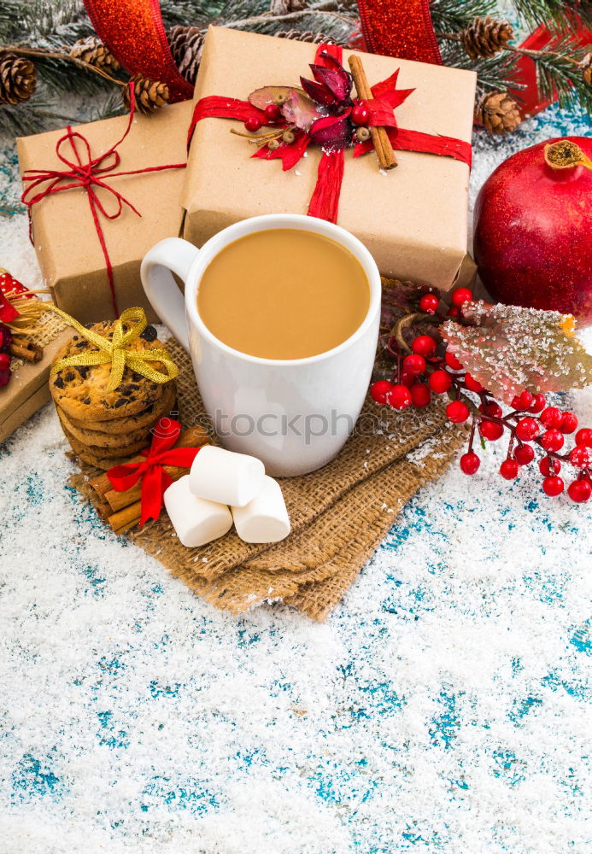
The range from the camera to the yellow ribbon bow at (119,350) is 21.8 in.
Straight-line distance, the yellow ribbon bow at (119,350) to the kraft paper gift box at (370,196): 5.7 in.
The depth at the white ceramic mug is 20.8 in.
The image puts the spot at pixel (387,482) at a depth of 23.3 in.
